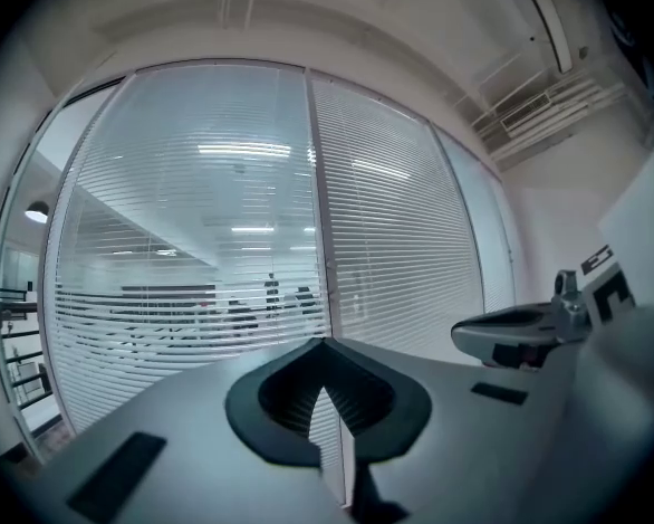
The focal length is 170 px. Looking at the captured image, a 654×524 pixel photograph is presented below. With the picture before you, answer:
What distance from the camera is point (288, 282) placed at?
433mm

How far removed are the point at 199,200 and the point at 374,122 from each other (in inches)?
33.76

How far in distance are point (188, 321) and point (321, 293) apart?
352 mm

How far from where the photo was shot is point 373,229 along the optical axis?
560 mm

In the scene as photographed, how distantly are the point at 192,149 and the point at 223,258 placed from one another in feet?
1.22

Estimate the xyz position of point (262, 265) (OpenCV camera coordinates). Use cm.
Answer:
(-16.5, 0.9, 41.5)

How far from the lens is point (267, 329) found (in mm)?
392

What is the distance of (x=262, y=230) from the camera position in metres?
0.43

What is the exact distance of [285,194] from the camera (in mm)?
467

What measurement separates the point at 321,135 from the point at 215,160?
39.0cm

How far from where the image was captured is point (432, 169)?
0.80 metres

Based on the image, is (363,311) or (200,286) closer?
(200,286)

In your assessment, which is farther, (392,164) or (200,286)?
(392,164)

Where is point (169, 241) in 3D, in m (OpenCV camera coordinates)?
(-0.398, -0.051, 0.328)

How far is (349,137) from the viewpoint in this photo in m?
0.60

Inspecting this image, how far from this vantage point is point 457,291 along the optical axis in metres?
0.70

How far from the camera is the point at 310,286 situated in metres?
0.45

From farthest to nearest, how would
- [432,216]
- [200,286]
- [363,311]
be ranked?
[432,216], [363,311], [200,286]

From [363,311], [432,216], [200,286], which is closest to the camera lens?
[200,286]

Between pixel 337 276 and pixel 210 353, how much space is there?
0.39m

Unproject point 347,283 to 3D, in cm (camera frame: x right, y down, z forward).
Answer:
(6.1, 6.2, 48.9)

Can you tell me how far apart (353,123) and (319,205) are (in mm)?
492

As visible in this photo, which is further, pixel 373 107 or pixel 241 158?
pixel 373 107
